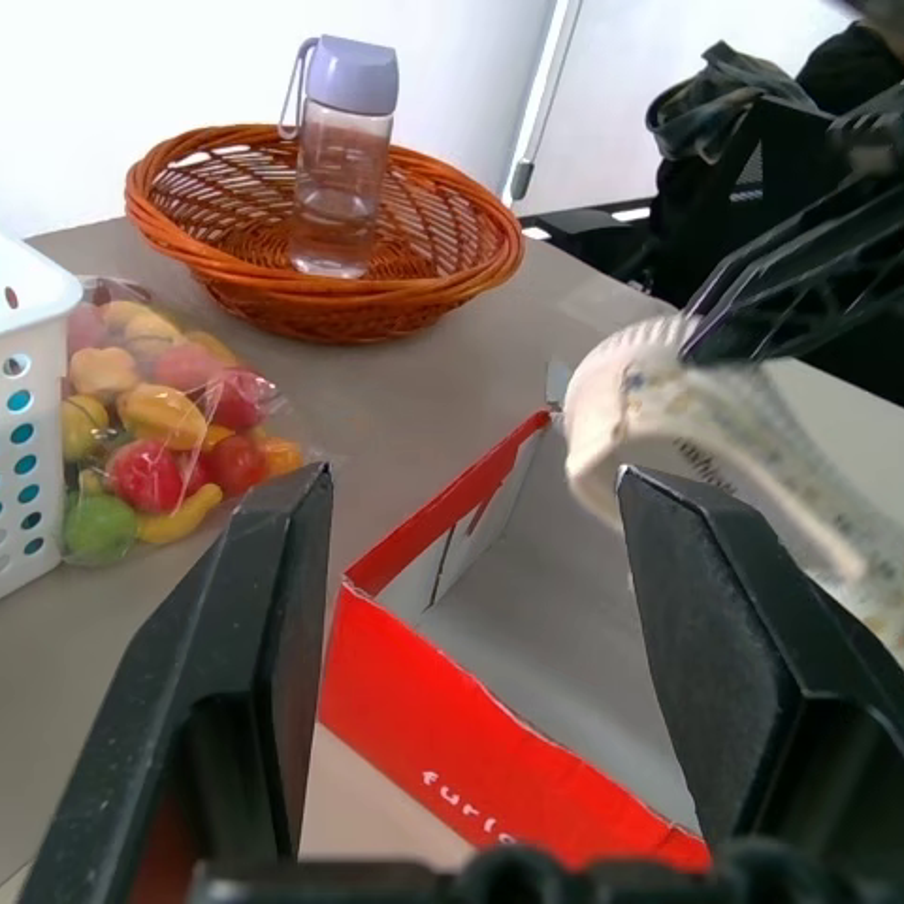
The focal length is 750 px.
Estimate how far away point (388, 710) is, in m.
0.24
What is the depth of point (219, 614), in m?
0.07
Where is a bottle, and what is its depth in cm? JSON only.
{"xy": [336, 132], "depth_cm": 47.9}
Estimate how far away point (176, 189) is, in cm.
51.9
